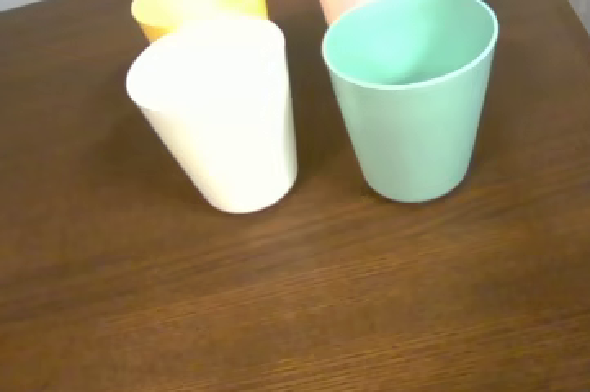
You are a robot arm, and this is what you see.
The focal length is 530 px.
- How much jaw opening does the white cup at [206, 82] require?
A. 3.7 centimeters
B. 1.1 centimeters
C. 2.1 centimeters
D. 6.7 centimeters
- D
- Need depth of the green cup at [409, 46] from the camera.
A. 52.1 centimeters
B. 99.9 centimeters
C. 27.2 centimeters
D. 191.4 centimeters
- C
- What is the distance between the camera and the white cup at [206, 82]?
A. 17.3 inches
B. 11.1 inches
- B
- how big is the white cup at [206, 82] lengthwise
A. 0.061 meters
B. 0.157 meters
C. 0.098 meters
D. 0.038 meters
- C
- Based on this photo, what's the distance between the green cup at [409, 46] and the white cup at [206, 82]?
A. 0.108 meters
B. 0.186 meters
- A
